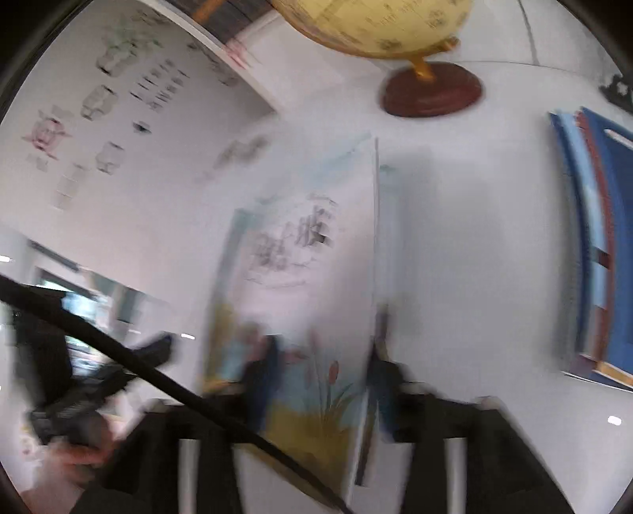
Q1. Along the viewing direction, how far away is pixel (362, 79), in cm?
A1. 30.0

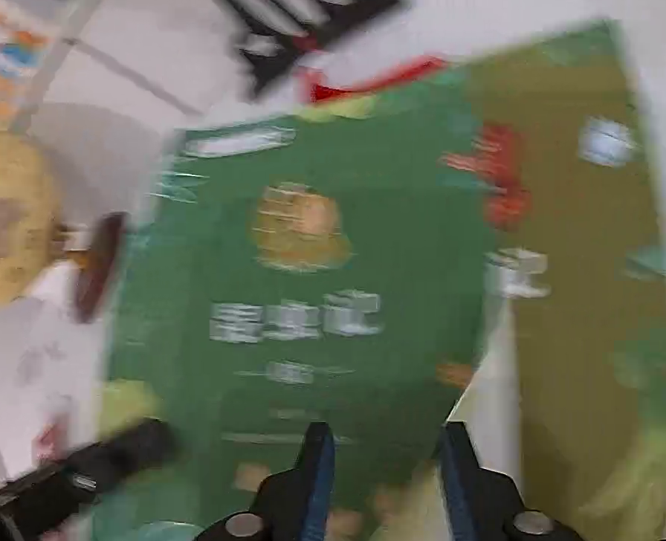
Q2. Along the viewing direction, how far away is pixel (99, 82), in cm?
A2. 40.9

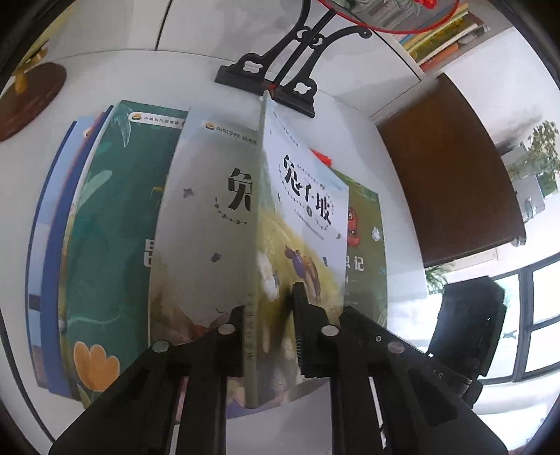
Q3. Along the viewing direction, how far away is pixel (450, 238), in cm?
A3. 32.7

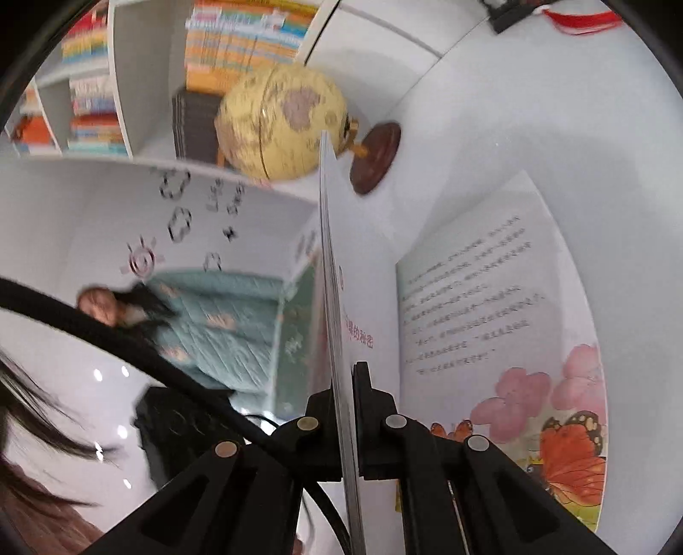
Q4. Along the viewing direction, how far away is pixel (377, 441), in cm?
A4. 7.6

